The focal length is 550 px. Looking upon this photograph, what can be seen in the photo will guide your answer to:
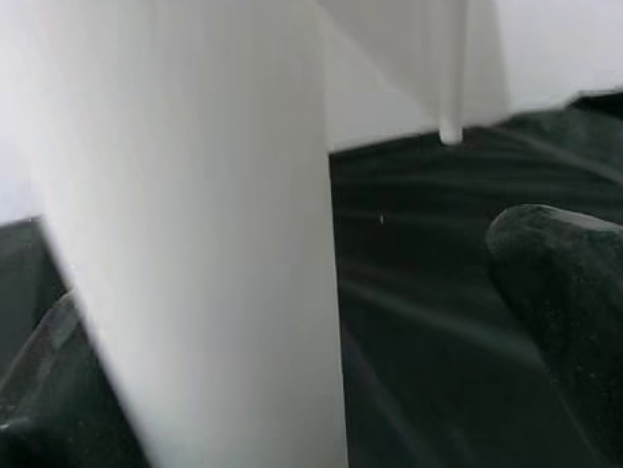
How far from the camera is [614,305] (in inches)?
2.60

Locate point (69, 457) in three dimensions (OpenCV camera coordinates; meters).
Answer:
(-0.027, 0.025, 0.059)

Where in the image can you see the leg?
(197,218)

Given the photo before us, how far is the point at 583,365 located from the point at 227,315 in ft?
0.156

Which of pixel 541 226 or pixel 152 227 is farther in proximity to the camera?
pixel 541 226

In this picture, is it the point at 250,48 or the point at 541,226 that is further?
the point at 541,226

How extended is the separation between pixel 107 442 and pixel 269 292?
0.026 meters

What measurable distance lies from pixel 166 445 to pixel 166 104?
41 millimetres

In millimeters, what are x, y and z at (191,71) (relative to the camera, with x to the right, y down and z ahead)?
(-13, -17, 58)

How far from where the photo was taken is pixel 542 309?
0.083 meters

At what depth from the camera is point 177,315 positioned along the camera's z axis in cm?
6.0

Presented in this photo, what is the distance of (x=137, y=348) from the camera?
62mm

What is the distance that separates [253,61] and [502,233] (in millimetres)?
55

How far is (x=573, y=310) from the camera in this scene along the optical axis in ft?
0.244

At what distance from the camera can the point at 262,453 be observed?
0.225 ft

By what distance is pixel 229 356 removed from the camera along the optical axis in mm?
62

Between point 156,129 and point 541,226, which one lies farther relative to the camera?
point 541,226

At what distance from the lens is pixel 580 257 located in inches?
2.89
